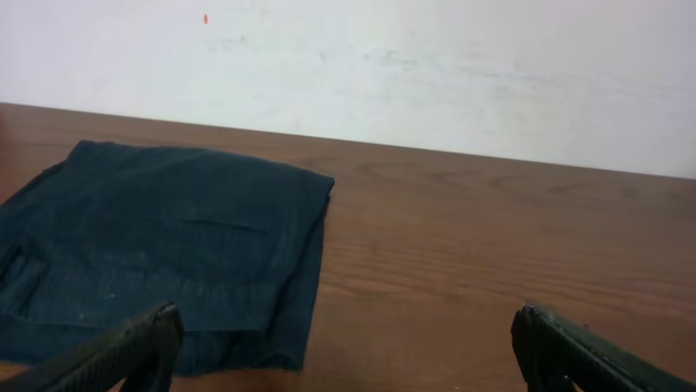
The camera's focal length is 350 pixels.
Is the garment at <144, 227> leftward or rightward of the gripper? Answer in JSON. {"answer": "left"}
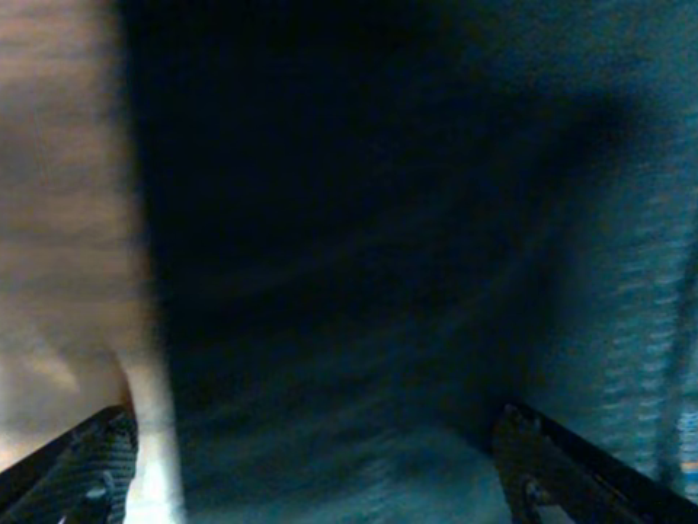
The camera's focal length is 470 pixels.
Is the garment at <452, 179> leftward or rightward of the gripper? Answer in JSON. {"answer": "right"}
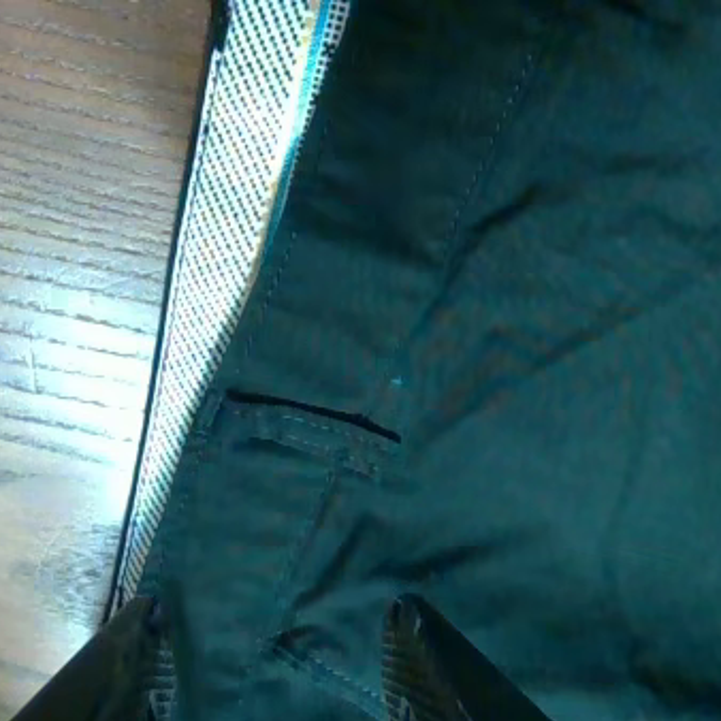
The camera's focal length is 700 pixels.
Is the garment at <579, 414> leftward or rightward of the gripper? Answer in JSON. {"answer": "right"}
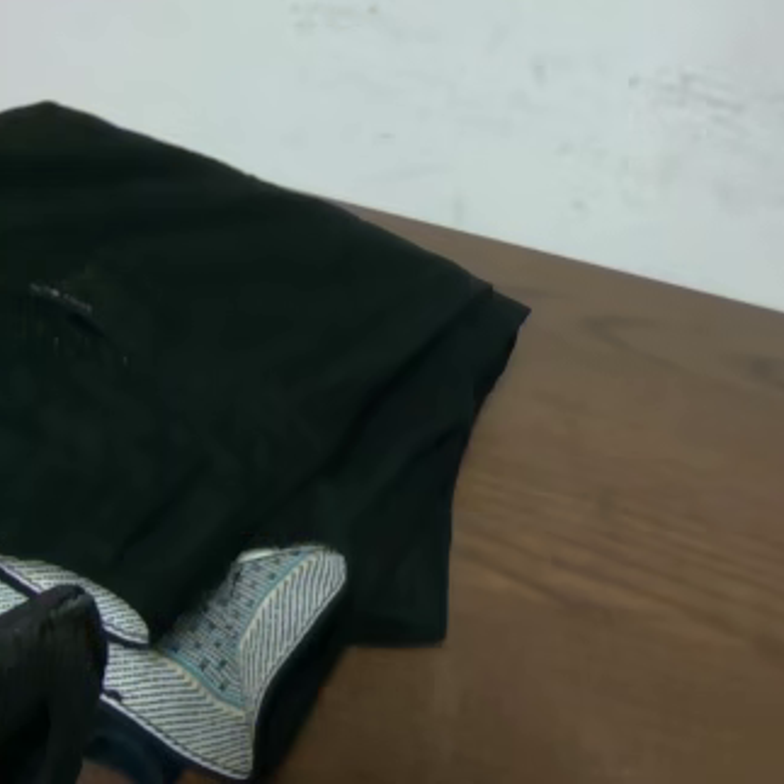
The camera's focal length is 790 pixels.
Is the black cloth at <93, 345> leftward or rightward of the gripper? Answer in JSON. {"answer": "left"}
